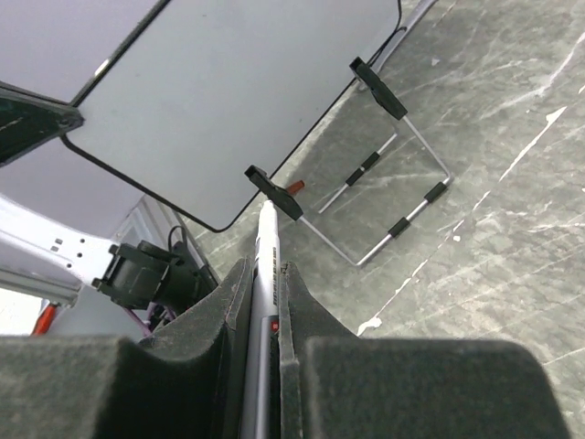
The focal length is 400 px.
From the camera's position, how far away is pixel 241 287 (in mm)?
110

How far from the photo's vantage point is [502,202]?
415 millimetres

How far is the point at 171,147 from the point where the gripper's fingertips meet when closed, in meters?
0.262

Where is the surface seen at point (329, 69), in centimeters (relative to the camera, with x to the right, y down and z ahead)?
(3.6, -14.9, 39.4)

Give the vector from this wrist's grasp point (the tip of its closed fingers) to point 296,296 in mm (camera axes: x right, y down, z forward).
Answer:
(10, 2, -45)

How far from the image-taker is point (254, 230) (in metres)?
0.605

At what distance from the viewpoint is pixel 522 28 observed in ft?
1.588

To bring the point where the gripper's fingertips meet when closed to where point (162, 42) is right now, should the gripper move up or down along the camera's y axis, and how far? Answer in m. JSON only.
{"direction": "up", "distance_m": 0.163}

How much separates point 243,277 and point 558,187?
0.388 m

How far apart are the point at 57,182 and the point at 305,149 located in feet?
1.530

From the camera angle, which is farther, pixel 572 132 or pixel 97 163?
pixel 572 132

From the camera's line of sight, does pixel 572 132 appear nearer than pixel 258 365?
No

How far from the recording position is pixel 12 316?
0.928 meters

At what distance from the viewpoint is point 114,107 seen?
0.332 metres

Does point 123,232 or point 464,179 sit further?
point 123,232

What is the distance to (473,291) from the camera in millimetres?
397

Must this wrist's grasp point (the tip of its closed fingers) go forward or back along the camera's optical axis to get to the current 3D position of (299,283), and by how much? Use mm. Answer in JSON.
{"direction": "back", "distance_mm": 34}

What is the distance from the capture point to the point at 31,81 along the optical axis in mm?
607

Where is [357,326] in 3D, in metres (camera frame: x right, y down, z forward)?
(0.073, 0.120, 0.450)

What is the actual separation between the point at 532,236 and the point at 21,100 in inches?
18.00

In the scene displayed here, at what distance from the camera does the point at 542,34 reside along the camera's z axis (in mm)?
465

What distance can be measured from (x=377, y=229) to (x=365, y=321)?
4.40 inches

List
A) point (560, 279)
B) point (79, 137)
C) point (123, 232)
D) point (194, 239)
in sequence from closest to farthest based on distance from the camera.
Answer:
point (79, 137) → point (560, 279) → point (194, 239) → point (123, 232)

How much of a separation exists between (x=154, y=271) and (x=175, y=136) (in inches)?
8.79

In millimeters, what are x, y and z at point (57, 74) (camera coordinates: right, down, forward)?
(-378, -232, 620)

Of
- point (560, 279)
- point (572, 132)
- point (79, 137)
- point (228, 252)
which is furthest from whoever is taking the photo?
point (228, 252)

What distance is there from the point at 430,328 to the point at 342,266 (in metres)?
0.128
